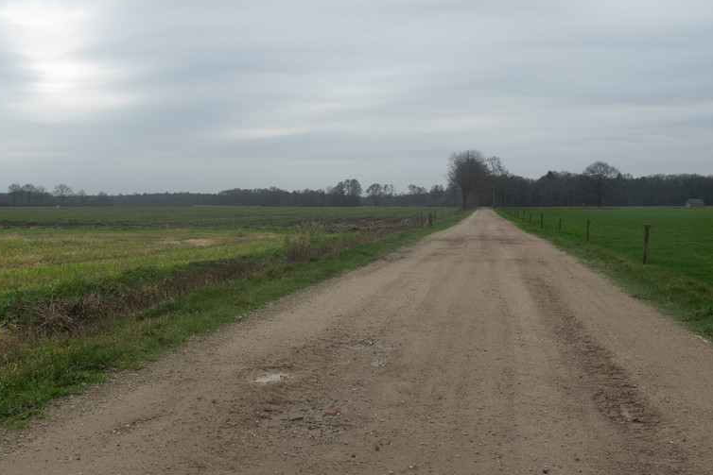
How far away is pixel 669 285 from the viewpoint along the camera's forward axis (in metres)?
15.3

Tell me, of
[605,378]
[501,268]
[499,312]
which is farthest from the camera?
[501,268]

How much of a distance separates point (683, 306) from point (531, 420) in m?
8.50

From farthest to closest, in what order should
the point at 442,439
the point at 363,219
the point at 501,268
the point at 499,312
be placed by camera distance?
the point at 363,219, the point at 501,268, the point at 499,312, the point at 442,439

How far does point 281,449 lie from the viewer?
5361 mm

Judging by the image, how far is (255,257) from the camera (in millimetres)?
22561

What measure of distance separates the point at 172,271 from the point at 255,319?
25.4ft

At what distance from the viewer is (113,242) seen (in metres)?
35.0

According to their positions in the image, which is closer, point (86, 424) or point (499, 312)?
point (86, 424)

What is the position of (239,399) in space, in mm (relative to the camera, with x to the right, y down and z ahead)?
(-1326, 1827, 6641)

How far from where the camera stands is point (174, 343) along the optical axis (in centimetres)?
919

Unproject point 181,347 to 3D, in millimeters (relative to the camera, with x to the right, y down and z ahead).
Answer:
(-2714, 1708, 8981)

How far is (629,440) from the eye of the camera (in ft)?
18.8

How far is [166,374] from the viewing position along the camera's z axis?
7.57 metres

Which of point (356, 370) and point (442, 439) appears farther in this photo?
point (356, 370)

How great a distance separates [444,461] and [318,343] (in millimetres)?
4492

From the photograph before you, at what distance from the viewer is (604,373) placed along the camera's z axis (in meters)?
7.88

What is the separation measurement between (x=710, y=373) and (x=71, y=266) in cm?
1828

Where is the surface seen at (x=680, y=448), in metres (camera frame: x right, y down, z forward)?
(2.74, 1.81, 5.54)

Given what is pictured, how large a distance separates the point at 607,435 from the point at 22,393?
6161mm

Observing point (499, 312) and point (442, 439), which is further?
point (499, 312)

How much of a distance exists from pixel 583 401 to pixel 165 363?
525 cm

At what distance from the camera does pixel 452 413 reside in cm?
629
